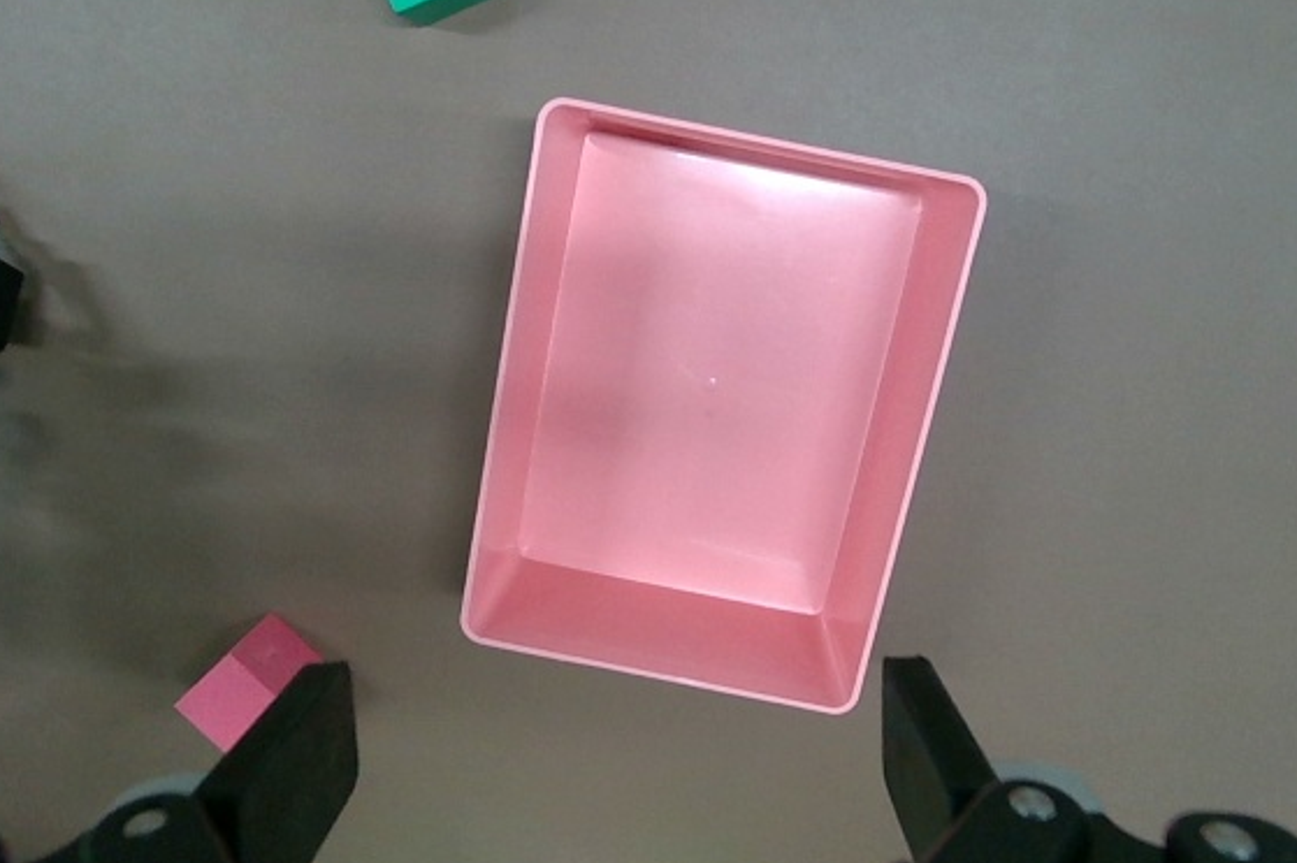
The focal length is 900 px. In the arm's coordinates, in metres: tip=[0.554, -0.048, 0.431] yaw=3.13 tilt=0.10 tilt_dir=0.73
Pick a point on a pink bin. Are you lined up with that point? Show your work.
Pink bin: pixel (732, 312)
Where the gripper would land: (703, 314)
Error right in the picture ~ 0.019 m
Error up in the picture ~ 0.001 m
Picture right, in the arm's axes = (cos(yaw), sin(yaw)) = (cos(3.13), sin(3.13)) = (-1.000, 0.012)
Picture up, in the arm's axes = (-sin(yaw), cos(yaw)) = (-0.012, -1.000)
Move = error right * picture right + error up * picture up = 0.019 * (-1.000, 0.012) + 0.001 * (-0.012, -1.000) = (-0.019, -0.001) m
New position = tip + move = (0.554, -0.048) + (-0.019, -0.001) = (0.535, -0.049) m
Distance to move = sqrt((-0.019)**2 + (-0.001)**2) = 0.019 m
Lined up (within 0.02 m)? 0.019 < 0.02, so yes
